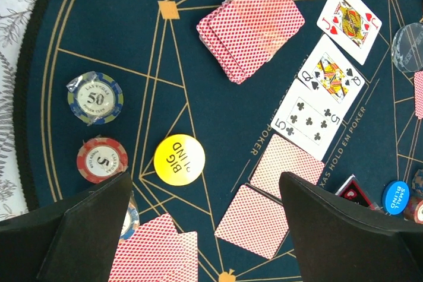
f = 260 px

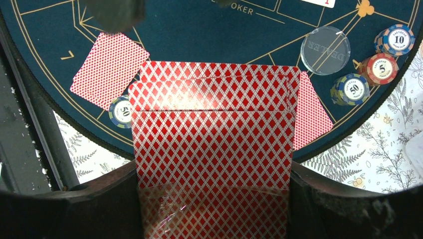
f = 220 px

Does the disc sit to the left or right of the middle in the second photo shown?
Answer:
right
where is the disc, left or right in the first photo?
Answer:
left
